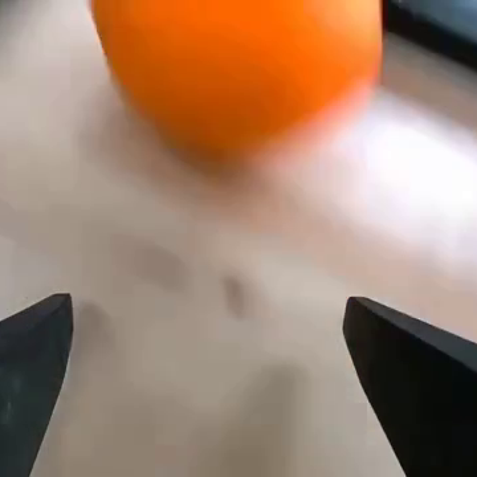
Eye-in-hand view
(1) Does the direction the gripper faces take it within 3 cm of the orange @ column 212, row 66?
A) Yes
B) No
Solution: B
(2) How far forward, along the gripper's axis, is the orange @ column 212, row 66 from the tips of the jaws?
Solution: 0.7 cm
